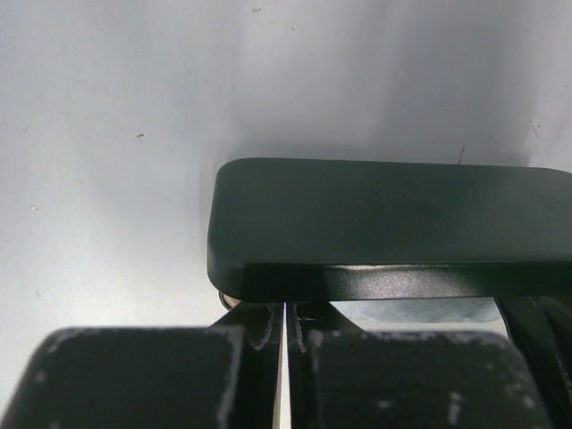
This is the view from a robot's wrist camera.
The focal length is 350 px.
Query: what is distance between point (380, 136) and point (551, 210)
Measure in centimetres. Leave out the unit.
Result: 7.4
Query: Between point (556, 232) and point (380, 136), what's closest to the camera?
Result: point (556, 232)
Query: Report the depth value at point (340, 143). Measure in centimetres. Leave out the unit.
Result: 16.1
Query: Length of the straight line joining point (340, 143) and point (461, 225)? Measure in centimetres. Leave out the unit.
Result: 6.7
Query: From where the camera stands, is point (2, 144) or point (453, 262) closer?
Result: point (453, 262)
Query: I'm checking: point (551, 210) further than 31 centimeters from the camera? (Y/N)
Result: N
Query: Point (461, 225) is how far from the camera? Measure in centimetres. Leave out the unit.
Result: 11.7
Query: In three-dimensional space, how far apart are point (556, 232) and point (2, 144)? Measure in centimetres. Leave out the unit.
Result: 21.6
